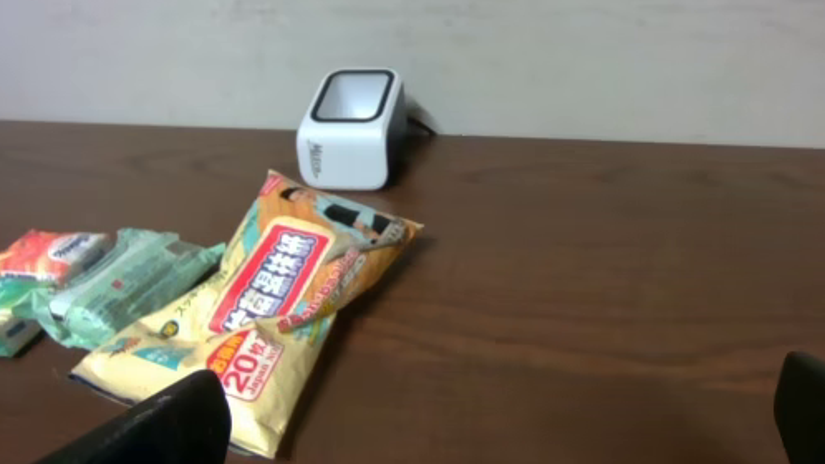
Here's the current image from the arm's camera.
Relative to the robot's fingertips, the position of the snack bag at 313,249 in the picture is higher.
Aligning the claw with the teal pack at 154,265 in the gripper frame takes 0.235 m left and 0.114 m down.
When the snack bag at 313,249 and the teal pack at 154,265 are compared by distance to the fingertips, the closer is the snack bag.
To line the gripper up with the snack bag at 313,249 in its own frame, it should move 0.114 m left and 0.090 m down.
